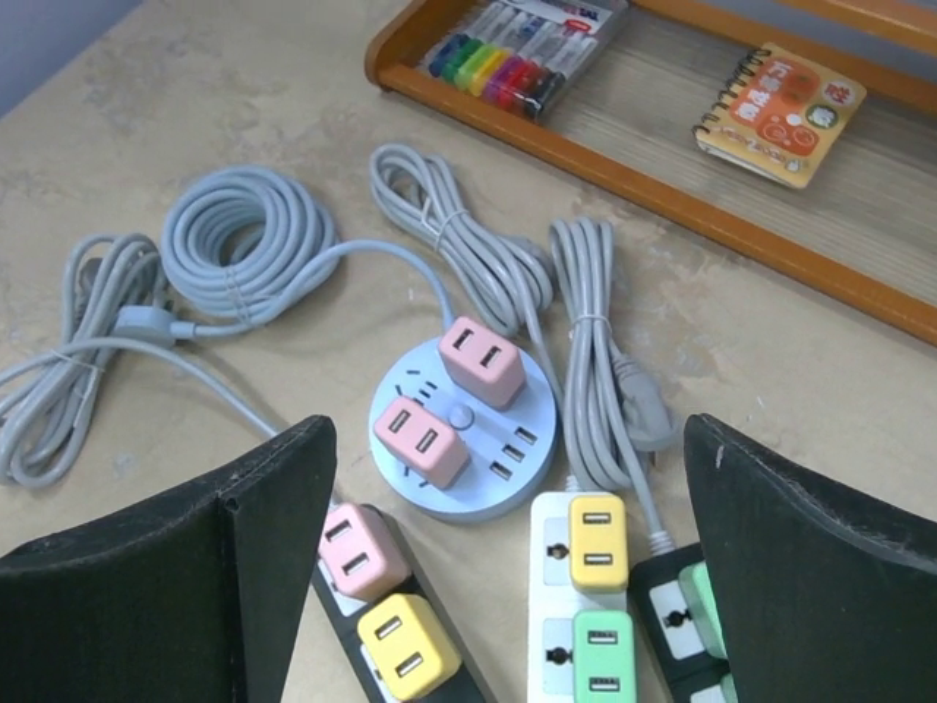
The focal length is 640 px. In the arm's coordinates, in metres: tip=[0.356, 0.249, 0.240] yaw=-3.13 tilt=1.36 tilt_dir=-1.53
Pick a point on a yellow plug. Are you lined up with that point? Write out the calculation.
Yellow plug: pixel (596, 511)
Where the gripper would land if lowered straight down: (553, 564)
Offset right in the picture ≈ 0.022 m
Offset up in the picture ≈ 0.016 m
Picture right, in the arm's axes = (cos(yaw), sin(yaw)) = (cos(-3.13), sin(-3.13)) = (-1.000, -0.012)
Picture up, in the arm's axes = (-sin(yaw), cos(yaw)) = (0.012, -1.000)
Move = offset right · picture right + offset up · picture up = 0.022 · (-1.000, -0.012) + 0.016 · (0.012, -1.000) = (-0.022, -0.016) m
Target = tip + move = (0.356, 0.249) + (-0.022, -0.016) = (0.334, 0.233) m
Length of the move = √((-0.022)² + (-0.016)²) = 0.027 m
Lined up (within 0.02 m)? 0.027 ≥ 0.02, so no
